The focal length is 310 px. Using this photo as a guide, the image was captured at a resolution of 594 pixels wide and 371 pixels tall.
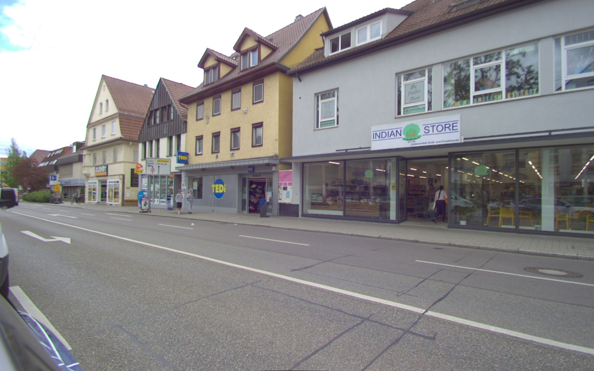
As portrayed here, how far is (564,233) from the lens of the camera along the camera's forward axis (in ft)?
33.0

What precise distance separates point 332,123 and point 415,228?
6691 mm

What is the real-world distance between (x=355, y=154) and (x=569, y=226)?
7961 millimetres

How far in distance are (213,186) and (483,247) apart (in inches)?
707

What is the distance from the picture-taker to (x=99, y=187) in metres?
38.6

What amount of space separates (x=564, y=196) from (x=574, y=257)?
3963mm

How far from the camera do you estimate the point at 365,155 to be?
14.0 metres

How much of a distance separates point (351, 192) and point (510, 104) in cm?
1095

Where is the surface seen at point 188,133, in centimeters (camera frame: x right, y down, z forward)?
(-851, -402, 2518)

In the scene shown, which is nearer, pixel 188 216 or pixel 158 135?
pixel 188 216

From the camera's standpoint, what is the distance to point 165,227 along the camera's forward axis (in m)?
13.4

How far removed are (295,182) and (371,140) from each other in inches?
194

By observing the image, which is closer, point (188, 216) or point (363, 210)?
point (363, 210)

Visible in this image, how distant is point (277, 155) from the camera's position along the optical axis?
18.4m

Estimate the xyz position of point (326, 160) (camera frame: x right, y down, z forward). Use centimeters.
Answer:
(177, -122, 1596)

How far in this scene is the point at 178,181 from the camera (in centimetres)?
2668

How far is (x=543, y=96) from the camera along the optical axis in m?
10.3

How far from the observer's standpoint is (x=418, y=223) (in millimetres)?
13741

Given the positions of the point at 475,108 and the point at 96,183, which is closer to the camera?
the point at 475,108

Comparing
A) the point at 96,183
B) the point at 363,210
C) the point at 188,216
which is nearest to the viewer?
the point at 363,210

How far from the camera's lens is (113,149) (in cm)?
3527

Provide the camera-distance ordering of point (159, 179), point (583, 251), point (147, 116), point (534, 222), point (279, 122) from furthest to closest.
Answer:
point (147, 116) > point (159, 179) > point (279, 122) > point (534, 222) > point (583, 251)

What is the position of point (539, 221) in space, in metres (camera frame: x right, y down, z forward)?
(8.70, 1.26, 10.87)
